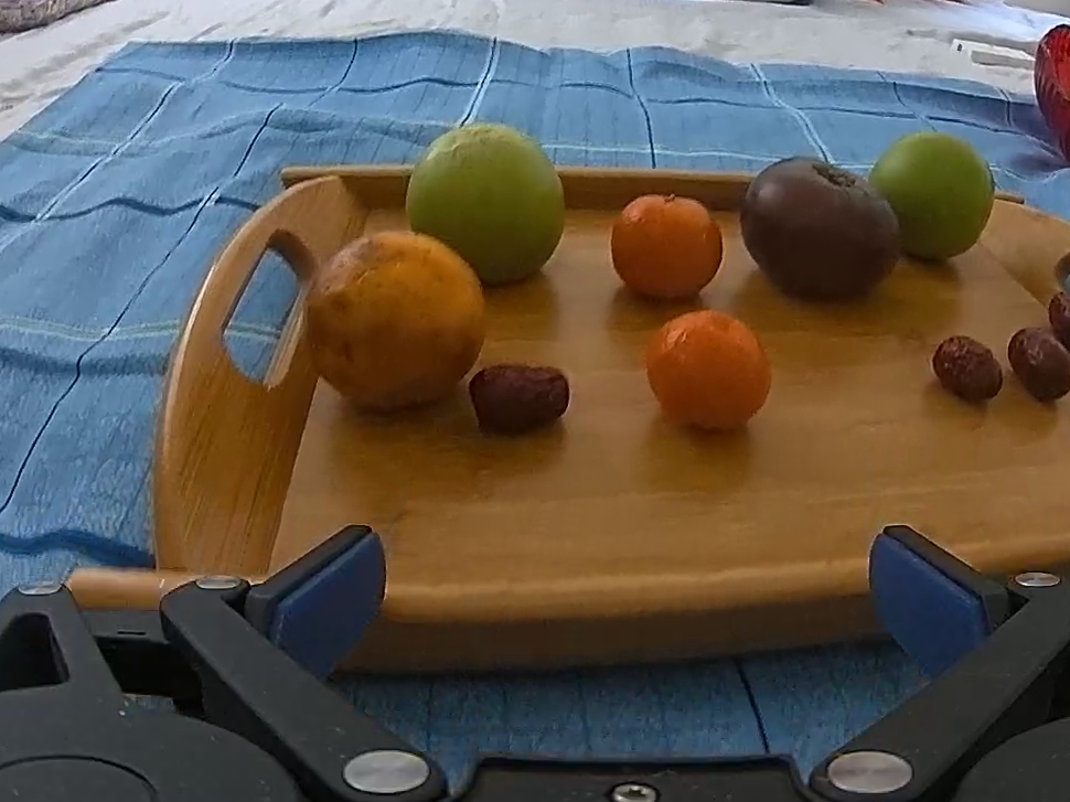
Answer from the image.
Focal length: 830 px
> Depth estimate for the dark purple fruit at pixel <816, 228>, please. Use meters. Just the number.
0.306
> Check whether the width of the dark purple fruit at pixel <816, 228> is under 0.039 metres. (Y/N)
N
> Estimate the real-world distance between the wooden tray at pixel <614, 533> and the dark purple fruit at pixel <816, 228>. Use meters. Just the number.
0.152
